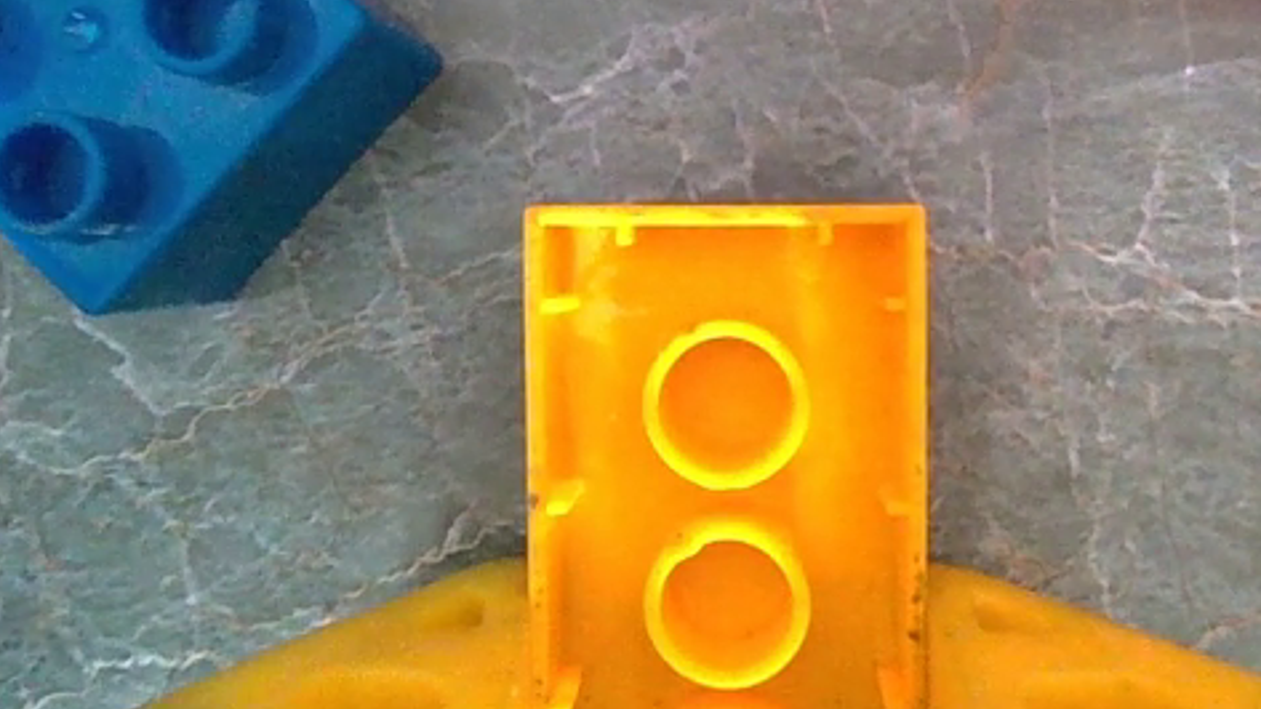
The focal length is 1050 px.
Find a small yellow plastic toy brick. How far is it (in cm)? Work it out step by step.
Pixel: (723, 355)
Opposite edges: (531, 539), (923, 539)
Size in the image = 923 - 531 = 392 px
Actual size: about 3.1 cm
Depth = focal length * actual size / size in the image = 1050 * 3.1 / 392 = 8.3 cm
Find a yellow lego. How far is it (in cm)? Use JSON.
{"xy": [731, 675], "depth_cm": 8.1}
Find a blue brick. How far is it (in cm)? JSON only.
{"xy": [121, 59], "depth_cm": 7.8}
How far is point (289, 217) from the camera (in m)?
0.094
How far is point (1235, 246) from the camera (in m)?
0.094
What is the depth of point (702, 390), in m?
0.085
